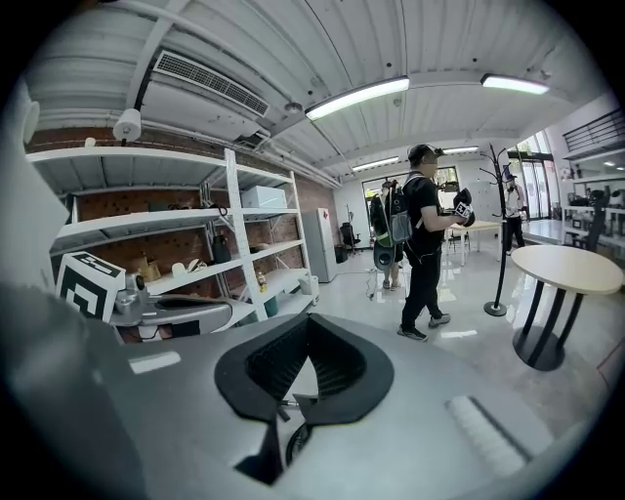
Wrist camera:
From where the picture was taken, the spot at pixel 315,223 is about 2.8m away.
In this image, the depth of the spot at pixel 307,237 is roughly 2.9m.
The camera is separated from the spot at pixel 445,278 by 1.9m.
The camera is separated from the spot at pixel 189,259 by 1.3m.
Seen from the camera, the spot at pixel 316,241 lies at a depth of 2.8m.
